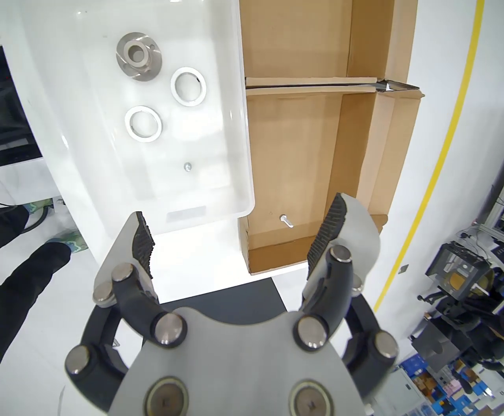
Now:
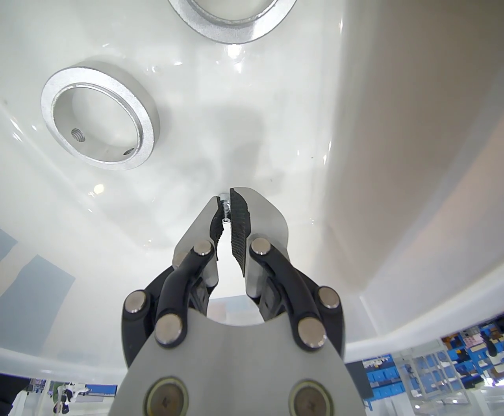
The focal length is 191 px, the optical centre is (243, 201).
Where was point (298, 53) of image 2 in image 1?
[209, 109]
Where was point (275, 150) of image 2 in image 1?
[205, 143]
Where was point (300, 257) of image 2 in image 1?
[221, 197]
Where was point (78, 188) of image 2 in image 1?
[116, 153]
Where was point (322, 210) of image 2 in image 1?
[231, 176]
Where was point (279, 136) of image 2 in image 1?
[206, 137]
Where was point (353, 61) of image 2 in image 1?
[225, 112]
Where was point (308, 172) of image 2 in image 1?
[221, 154]
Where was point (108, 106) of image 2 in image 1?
[143, 119]
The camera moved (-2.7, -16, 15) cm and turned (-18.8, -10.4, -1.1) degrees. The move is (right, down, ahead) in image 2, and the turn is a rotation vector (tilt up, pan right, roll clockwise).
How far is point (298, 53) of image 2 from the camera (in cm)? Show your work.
Same point in image 1: (209, 109)
Lens distortion: too large to triangulate
Depth by eye ~ 8.5 cm
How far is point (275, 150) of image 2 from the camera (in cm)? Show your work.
Same point in image 1: (205, 143)
Lens distortion: small
Corrected for the turn = (205, 143) rotated by (18.8, 10.4, 1.1) degrees = (239, 65)
Disparity in y = 65 - 150 = -85 px
Pixels from centre = 65 - 201 = -136 px
Depth = (focal length * move down - pixels from centre * move ahead) / disparity = (191 * (-16) - (-136) * 15) / (-85) = (-3056 - (-2040)) / (-85) = -1016 / (-85) = 12.0 cm
